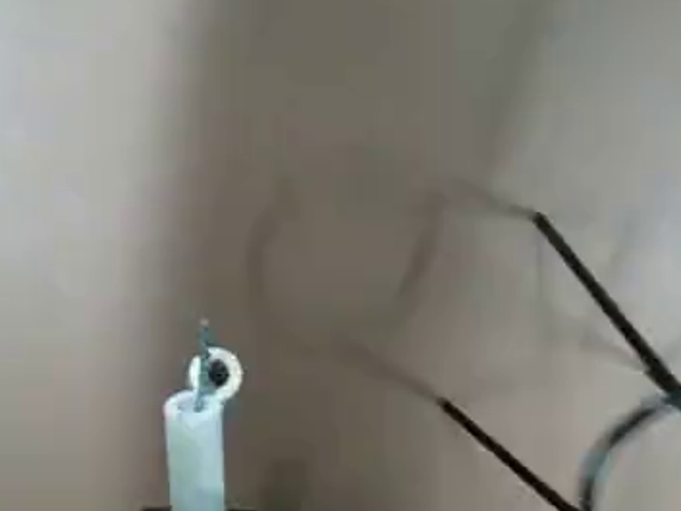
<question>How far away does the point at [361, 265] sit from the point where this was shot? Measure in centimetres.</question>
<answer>Approximately 36.8cm.</answer>
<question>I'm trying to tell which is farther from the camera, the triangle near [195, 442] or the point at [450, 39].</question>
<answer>My answer is the point at [450, 39].</answer>
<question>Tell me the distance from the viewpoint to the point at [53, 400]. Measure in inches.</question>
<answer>The point at [53, 400] sits about 14.4in away.</answer>
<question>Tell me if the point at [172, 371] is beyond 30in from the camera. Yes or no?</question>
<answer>No</answer>
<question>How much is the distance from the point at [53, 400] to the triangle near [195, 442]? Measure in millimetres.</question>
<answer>About 258mm.</answer>
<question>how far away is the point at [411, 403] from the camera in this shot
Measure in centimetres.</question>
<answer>40.1cm, roughly.</answer>
